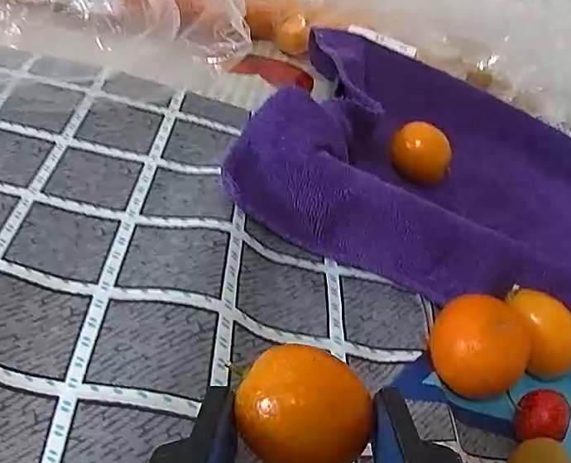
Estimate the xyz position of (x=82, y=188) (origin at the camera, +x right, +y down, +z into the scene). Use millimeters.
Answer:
(-82, -18, 194)

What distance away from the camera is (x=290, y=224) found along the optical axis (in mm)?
205

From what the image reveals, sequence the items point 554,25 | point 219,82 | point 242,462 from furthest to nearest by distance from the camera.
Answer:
point 554,25 > point 219,82 > point 242,462

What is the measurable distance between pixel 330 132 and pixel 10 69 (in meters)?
0.17

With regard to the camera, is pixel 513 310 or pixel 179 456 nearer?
pixel 179 456

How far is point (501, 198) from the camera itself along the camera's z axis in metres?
0.30

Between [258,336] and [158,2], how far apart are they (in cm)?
22.1

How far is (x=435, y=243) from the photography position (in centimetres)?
19.5

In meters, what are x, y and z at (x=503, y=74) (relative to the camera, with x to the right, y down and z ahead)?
(0.190, -0.141, 0.406)

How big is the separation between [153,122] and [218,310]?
4.59 inches

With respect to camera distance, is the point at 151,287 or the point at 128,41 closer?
the point at 151,287

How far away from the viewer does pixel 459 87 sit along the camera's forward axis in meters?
0.35

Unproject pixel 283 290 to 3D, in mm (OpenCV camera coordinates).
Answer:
(-1, 22, 187)

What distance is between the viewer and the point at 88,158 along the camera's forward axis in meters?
0.21

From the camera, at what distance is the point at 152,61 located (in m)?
0.27

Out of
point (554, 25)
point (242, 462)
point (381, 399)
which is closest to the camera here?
point (381, 399)

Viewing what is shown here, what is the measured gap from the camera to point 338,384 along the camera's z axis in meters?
0.11

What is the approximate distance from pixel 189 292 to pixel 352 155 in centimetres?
13.5

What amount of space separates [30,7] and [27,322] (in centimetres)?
20.4

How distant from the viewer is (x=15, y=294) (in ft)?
0.48

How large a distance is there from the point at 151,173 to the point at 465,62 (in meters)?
0.32

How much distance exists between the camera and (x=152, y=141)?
9.00 inches

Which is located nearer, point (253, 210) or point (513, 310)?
point (513, 310)
